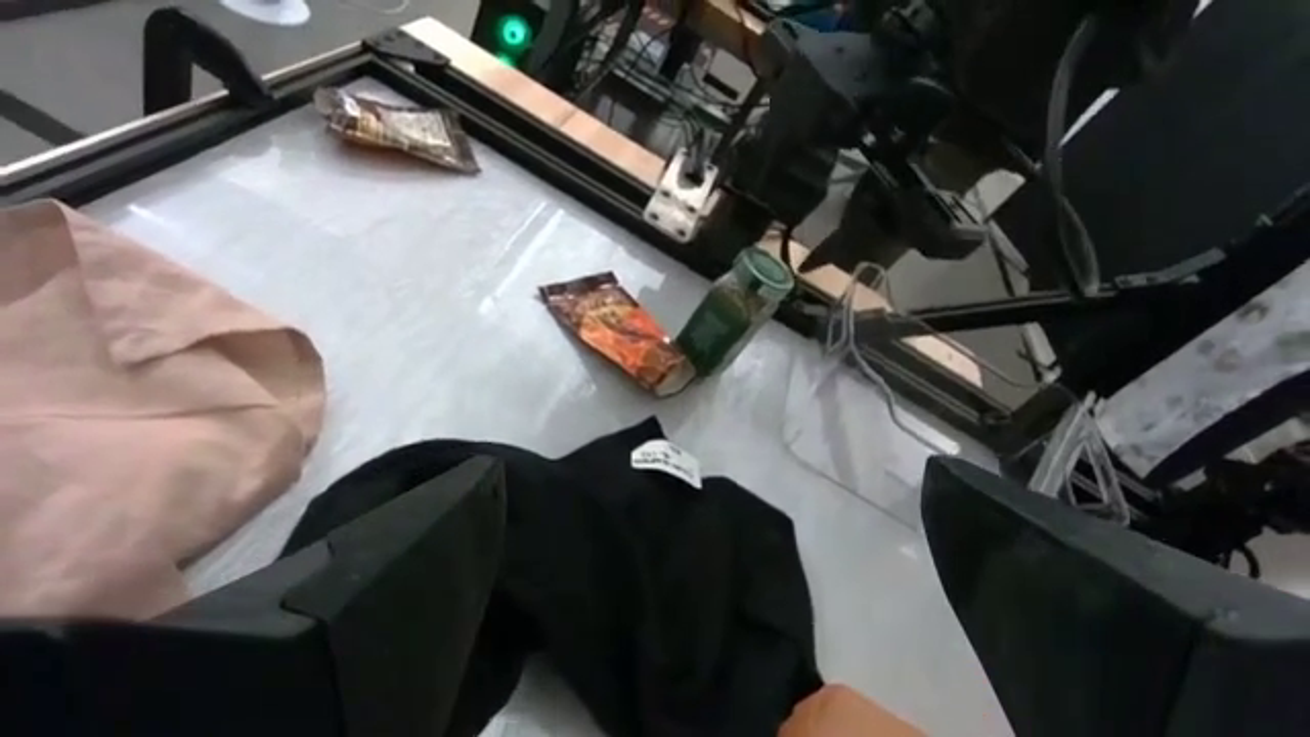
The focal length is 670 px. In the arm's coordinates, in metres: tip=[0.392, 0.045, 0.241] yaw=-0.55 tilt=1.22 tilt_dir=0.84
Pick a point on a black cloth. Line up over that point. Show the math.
Black cloth: at (594, 553)
Where the gripper would land: below the picture
Gap right in the picture: about 0.048 m
Gap up in the picture: about 0.116 m
Picture right, in the arm's axes = (cos(yaw), sin(yaw)) = (cos(-0.55), sin(-0.55)) = (0.853, -0.523)
Picture up, in the arm's axes = (-sin(yaw), cos(yaw)) = (0.523, 0.853)
Move = gap right * picture right + gap up * picture up = 0.048 * (0.853, -0.523) + 0.116 * (0.523, 0.853) = (0.102, 0.074) m
New position = tip + move = (0.392, 0.045) + (0.102, 0.074) = (0.494, 0.119) m
Distance to move = sqrt(0.102^2 + 0.074^2) = 0.126 m
Lined up before the move (within 0.02 m)? 0.126 >= 0.02, so no
